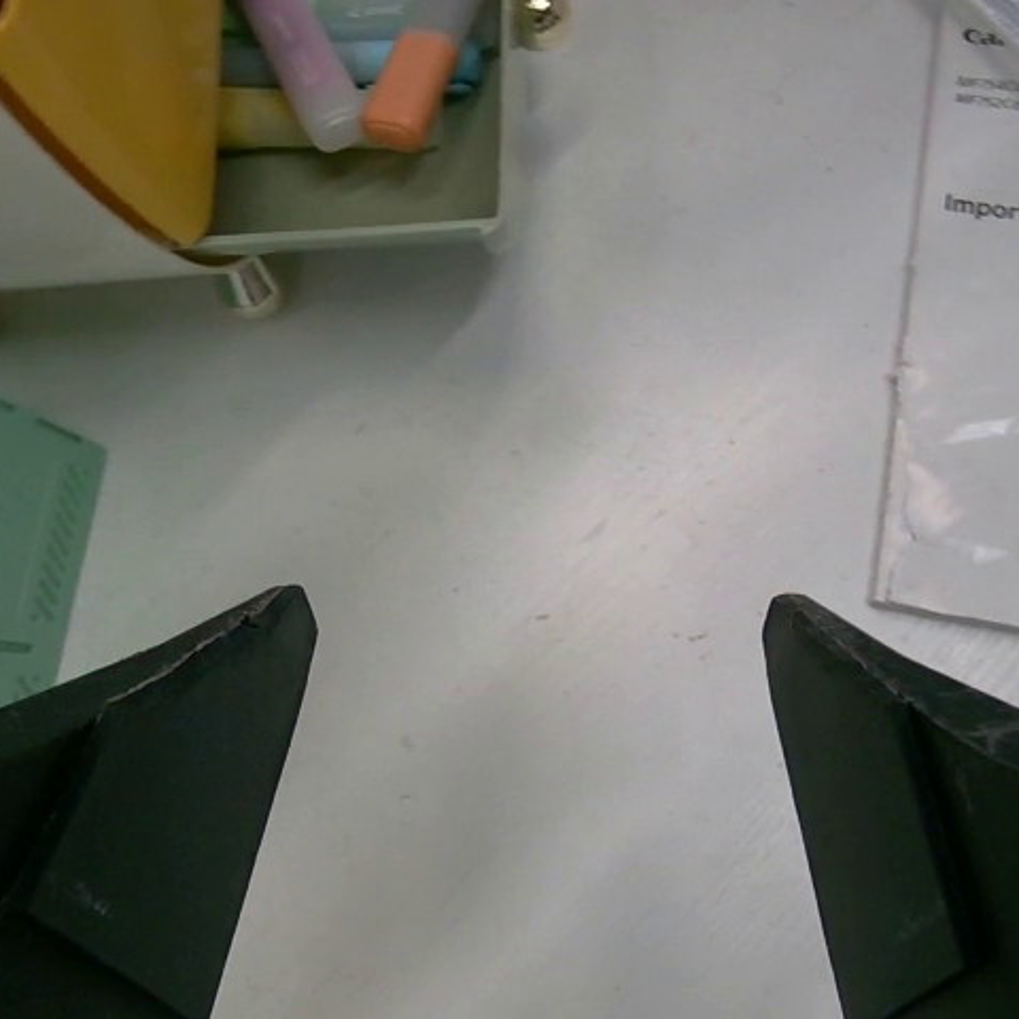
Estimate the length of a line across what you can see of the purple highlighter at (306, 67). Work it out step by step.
Actual size ≈ 2.2 cm
Edge pixels: (281, 81), (333, 53)
Size in the image = sqrt((333 - 281)^2 + (81 - 53)^2) = 59 px
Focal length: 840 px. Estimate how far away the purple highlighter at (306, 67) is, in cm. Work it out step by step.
Distance = focal length * actual size / size in the image = 840 * 2.2 / 59 = 31.3 cm
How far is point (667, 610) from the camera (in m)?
0.304
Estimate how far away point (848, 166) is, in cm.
33.6
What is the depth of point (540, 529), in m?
0.315
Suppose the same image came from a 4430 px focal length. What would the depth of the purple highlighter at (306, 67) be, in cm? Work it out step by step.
Distance = focal length * actual size / size in the image = 4430 * 2.2 / 59 = 165.2 cm
